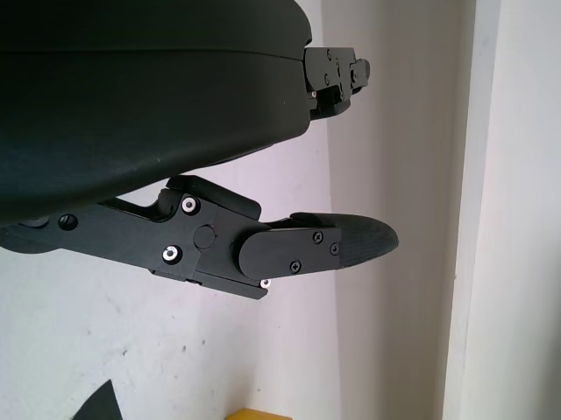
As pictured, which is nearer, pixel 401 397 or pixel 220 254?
pixel 220 254

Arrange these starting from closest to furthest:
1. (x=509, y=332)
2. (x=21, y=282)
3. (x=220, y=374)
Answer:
(x=21, y=282)
(x=220, y=374)
(x=509, y=332)

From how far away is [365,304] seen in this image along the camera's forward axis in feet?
1.820

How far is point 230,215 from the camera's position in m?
0.086

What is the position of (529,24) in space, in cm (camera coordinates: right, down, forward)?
(27.2, -20.0, 37.1)

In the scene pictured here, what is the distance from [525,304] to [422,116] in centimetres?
30.5

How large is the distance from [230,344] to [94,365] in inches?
4.69

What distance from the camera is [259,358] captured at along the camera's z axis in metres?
0.299

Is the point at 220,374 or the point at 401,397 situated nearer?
the point at 220,374

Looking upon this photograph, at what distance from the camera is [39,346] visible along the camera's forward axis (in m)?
0.125

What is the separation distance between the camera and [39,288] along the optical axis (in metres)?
0.124

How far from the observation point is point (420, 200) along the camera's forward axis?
0.472 m

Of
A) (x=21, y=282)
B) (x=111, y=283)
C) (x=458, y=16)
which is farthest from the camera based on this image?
(x=458, y=16)

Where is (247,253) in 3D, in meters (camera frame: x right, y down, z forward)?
(-0.008, 0.012, 0.087)

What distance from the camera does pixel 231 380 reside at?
25.7 cm

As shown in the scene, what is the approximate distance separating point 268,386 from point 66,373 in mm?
221

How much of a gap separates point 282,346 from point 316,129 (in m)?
0.253

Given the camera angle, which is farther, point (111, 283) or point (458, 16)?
point (458, 16)

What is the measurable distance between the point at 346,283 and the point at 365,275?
35 millimetres

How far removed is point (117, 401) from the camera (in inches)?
6.28

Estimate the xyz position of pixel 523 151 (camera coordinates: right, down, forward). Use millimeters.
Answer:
(297, -67, 414)

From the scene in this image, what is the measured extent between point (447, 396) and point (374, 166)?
0.381 meters

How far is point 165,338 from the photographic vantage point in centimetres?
18.7
